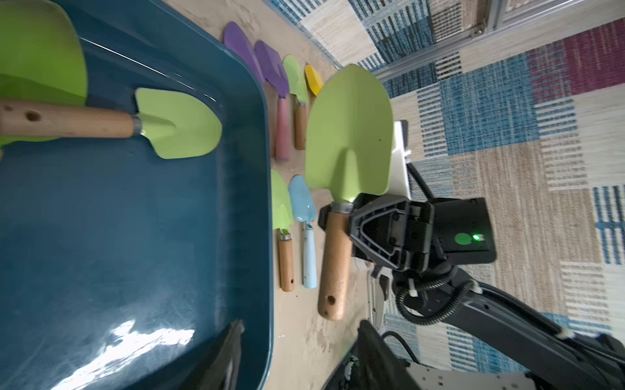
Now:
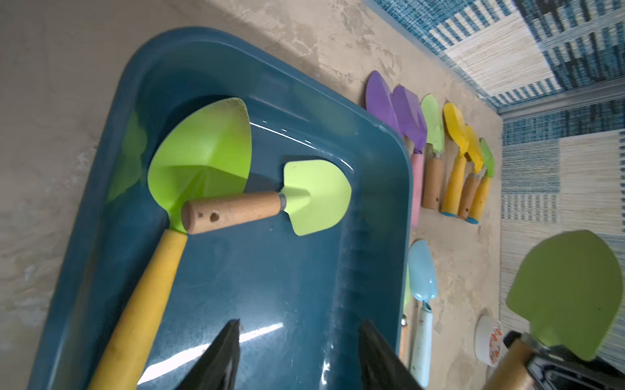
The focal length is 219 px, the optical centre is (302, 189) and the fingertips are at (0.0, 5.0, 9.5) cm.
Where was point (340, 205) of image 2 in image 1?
[211, 137]
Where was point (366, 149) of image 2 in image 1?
[223, 80]
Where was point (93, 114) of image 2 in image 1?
out of view
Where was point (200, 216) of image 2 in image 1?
[9, 110]
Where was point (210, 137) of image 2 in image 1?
[19, 42]
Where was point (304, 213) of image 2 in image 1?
[168, 140]
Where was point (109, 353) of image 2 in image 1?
out of view
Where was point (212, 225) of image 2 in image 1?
[31, 125]
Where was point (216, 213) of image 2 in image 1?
[36, 112]
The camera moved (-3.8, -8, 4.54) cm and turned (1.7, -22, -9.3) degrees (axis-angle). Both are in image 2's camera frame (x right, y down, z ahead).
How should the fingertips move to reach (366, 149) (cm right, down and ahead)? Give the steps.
In image 1: (223, 80)
Lens distortion: small, but non-square pixels can throw off triangulation
Depth ≈ 24.2 cm
Right of the camera ≈ 7.1 cm
Down from the camera ≈ -4.2 cm
Offset = (right, down, depth) - fingertips = (7.1, -4.2, 24.2) - (0.0, 5.0, 9.5) = (7.1, -9.2, 14.7) cm
Would closing now pinch that exact spot? no
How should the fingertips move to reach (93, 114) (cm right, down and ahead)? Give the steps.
In image 1: out of view, so can't triangulate
Depth ≈ 15.0 cm
Right of the camera ≈ -14.4 cm
Down from the camera ≈ -4.8 cm
Offset = (right, down, depth) - fingertips = (-14.4, -4.8, 15.0) - (0.0, 5.0, 9.5) = (-14.4, -9.8, 5.5) cm
Would closing now pinch that exact spot? no
